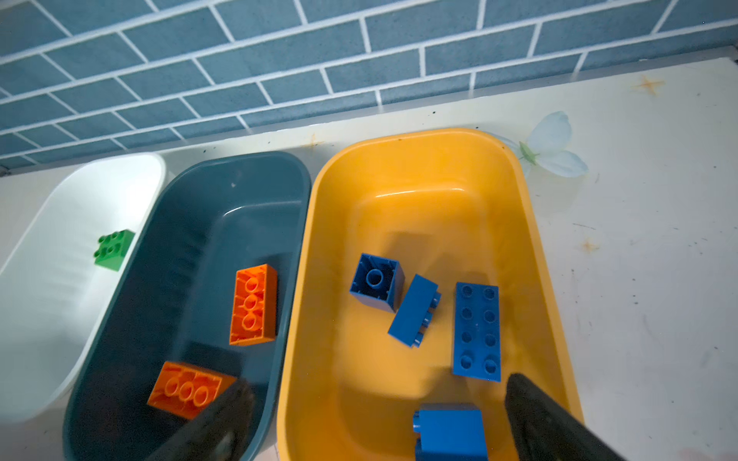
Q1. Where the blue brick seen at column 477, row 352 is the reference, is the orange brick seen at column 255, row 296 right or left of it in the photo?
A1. Left.

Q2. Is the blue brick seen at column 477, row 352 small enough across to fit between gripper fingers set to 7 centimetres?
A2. Yes.

